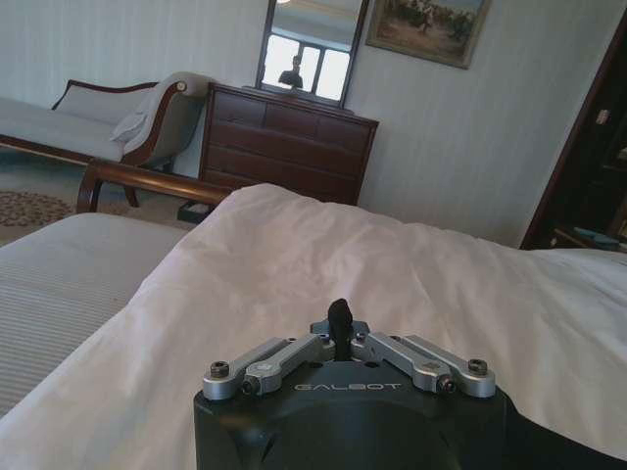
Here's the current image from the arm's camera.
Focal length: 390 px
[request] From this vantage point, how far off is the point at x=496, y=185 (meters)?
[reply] 3.25
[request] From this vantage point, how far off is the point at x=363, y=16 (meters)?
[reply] 2.82
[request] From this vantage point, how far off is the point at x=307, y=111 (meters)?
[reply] 2.60
